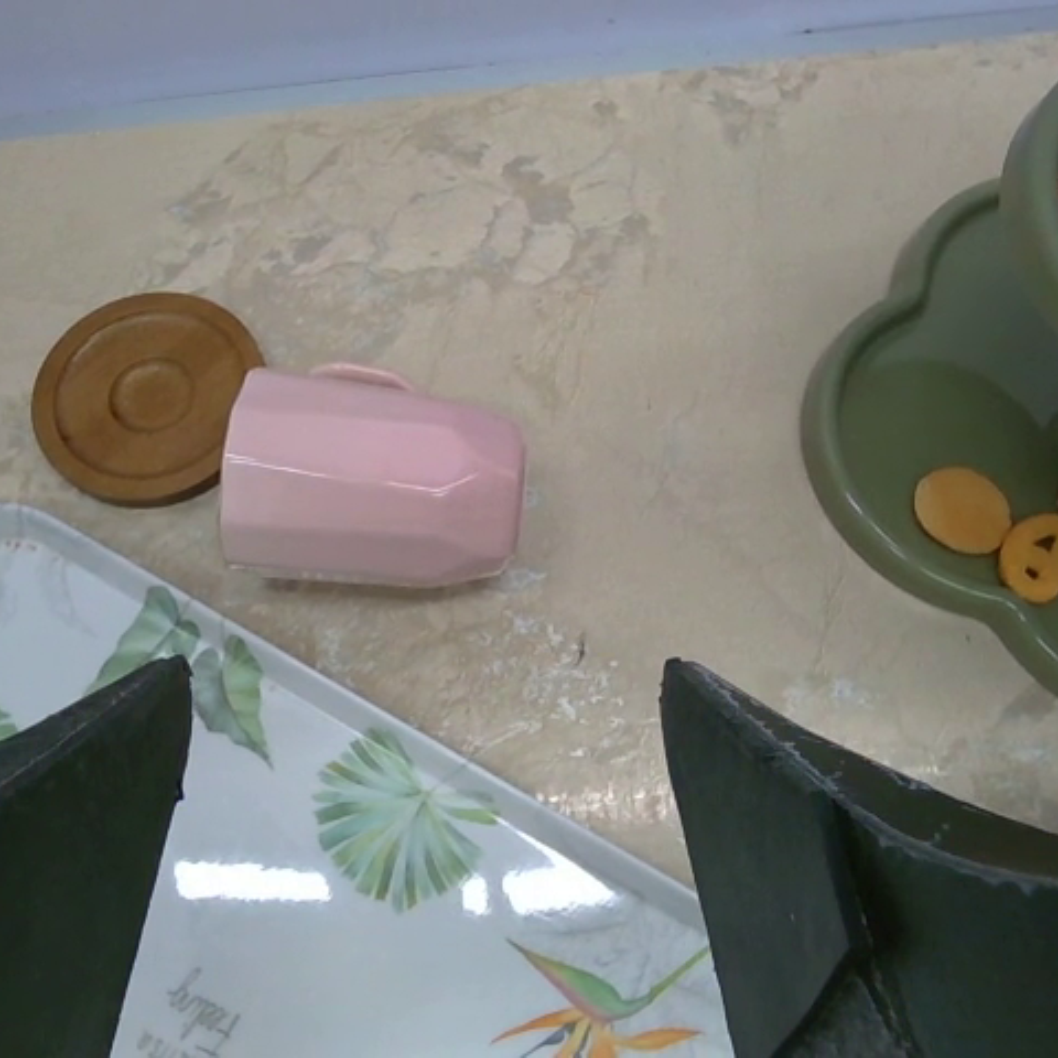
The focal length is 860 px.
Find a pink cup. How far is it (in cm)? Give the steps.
Location: (360, 479)
Endpoints: (223, 466), (520, 483)
Apparent span = sqrt((520 - 223)^2 + (483 - 466)^2) = 297 px
Physical span: about 10.9 cm
Distance from the camera = focal length * physical span / apparent span = 860 * 10.9 / 297 = 31.6 cm
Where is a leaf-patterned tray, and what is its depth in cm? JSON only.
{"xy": [364, 898], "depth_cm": 32.9}
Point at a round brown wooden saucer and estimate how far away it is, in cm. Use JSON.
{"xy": [139, 380], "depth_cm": 40.6}
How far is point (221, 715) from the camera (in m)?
0.353
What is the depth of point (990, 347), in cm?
41.4
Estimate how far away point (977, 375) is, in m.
0.409
